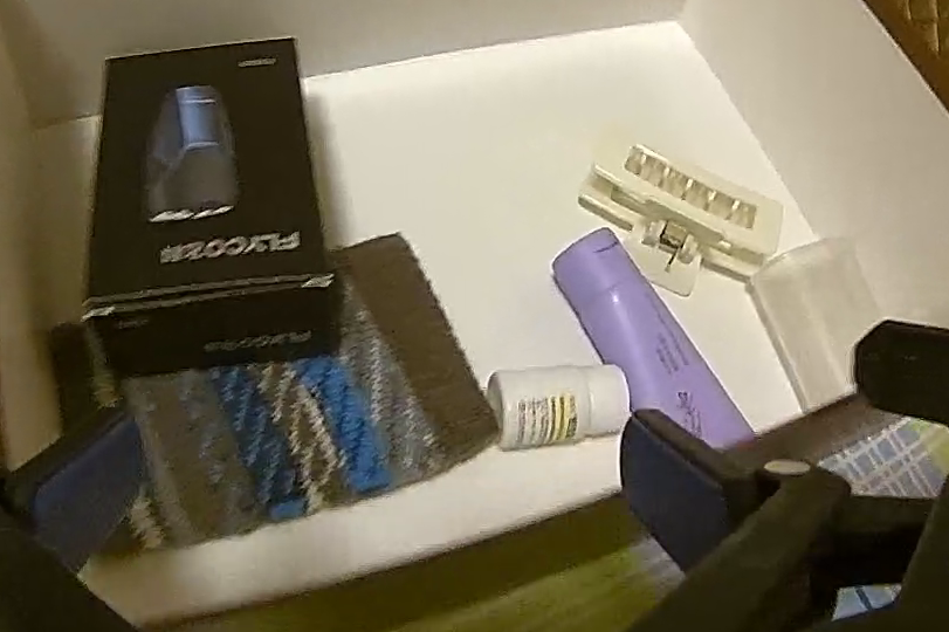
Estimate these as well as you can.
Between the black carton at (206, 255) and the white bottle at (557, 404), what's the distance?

Approximately 12.9 centimeters.

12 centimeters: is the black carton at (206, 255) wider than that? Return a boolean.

False

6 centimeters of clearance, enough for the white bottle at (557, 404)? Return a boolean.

True

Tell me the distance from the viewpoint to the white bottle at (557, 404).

Approximately 29.3 centimeters.

